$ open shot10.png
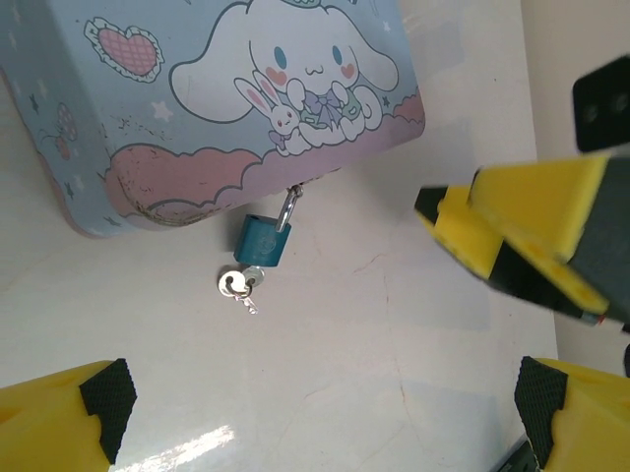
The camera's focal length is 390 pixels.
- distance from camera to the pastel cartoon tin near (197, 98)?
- 4.6 in
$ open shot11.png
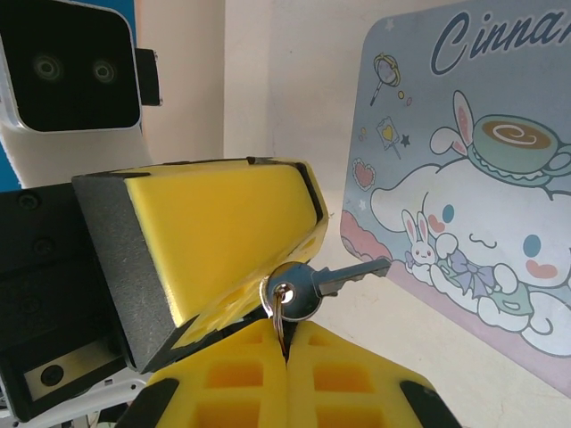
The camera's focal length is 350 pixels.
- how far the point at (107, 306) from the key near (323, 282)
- 2.9 in
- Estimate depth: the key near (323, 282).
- 3.4 in
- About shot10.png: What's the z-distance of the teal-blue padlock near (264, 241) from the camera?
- 7.8 in
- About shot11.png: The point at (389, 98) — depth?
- 6.8 in
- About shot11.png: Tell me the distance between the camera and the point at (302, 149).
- 15.5 in
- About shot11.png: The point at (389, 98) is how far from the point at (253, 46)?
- 14.4 in
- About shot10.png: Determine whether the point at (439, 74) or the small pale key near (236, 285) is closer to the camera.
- The small pale key near (236, 285)
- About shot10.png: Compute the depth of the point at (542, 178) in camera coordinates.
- 5.1 in
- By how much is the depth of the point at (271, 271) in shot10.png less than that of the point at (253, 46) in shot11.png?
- 10.1 in
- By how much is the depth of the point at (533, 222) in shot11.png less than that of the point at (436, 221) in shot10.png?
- 3.9 in
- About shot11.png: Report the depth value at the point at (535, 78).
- 4.5 in
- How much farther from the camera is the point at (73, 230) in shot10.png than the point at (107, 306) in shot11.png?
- 1.7 in
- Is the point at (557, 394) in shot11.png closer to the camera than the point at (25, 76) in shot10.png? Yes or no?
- No
